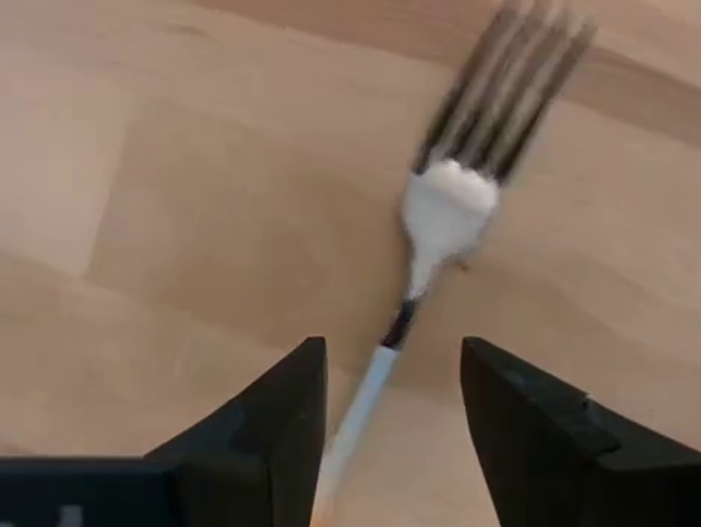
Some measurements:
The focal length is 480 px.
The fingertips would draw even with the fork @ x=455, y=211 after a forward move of 1.8 cm.
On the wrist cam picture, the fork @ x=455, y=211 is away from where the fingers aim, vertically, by 2.8 cm up.
